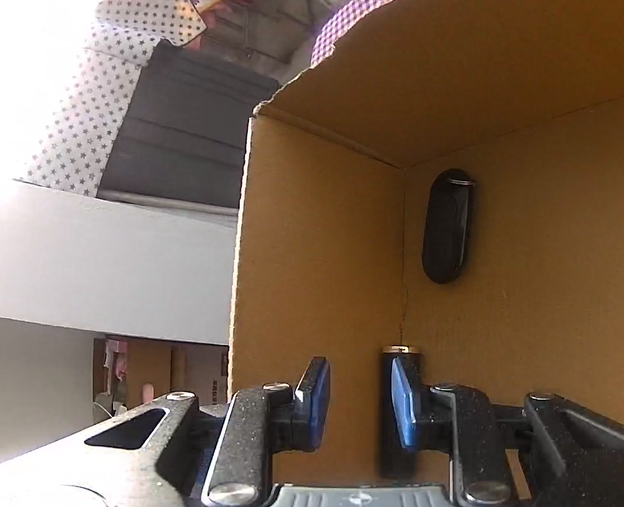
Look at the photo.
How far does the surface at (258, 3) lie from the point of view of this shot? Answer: About 149.5 cm.
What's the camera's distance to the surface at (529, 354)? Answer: About 18.1 cm.
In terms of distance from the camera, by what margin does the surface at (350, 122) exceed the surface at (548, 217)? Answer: About 3.6 cm.
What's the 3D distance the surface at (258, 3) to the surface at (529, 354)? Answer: About 168.9 cm.
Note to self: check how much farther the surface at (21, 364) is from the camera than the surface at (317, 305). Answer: About 86.5 cm.
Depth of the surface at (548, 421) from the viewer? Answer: About 6.9 cm.
